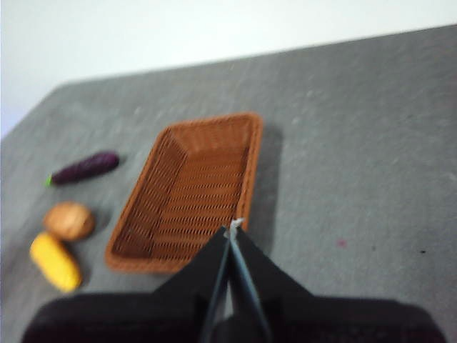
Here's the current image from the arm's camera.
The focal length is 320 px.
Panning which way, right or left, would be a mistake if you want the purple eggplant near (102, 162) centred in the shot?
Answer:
right
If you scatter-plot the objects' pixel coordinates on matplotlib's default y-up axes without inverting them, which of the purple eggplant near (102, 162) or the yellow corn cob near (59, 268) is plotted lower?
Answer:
the purple eggplant
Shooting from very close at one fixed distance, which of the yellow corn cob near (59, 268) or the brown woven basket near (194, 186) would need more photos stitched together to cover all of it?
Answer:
the brown woven basket
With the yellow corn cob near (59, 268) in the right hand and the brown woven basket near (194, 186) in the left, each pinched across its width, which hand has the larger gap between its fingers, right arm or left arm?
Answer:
left arm
